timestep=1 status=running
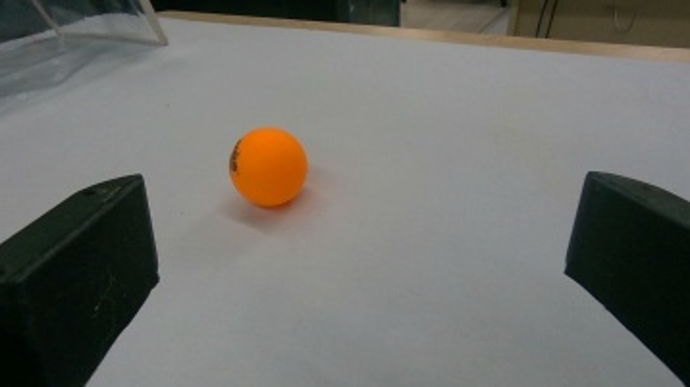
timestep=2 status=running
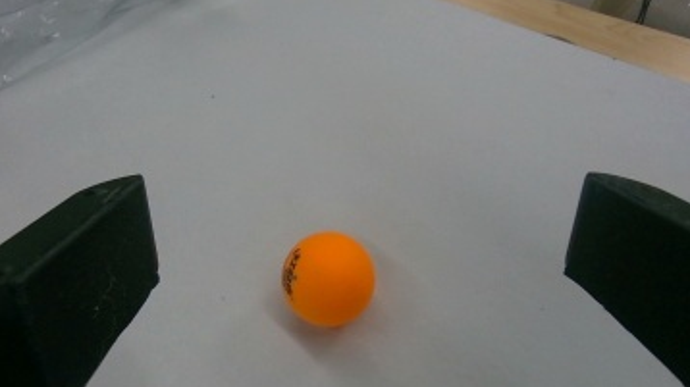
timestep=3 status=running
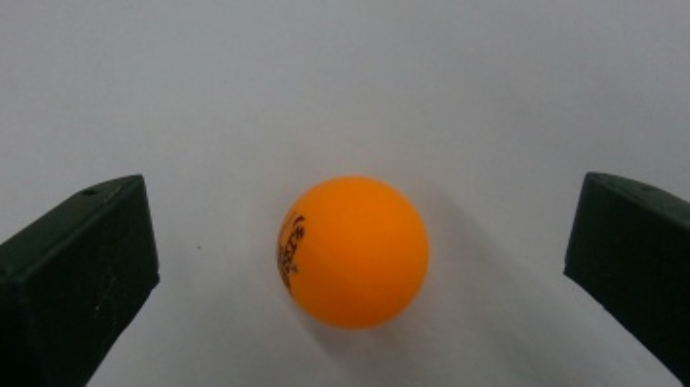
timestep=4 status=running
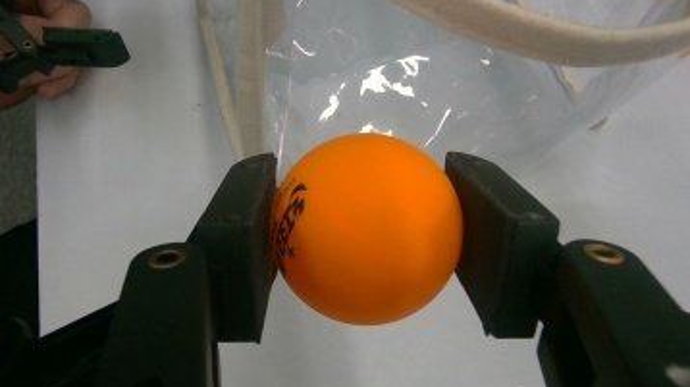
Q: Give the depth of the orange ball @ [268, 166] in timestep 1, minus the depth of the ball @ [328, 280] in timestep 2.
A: 3.5 cm
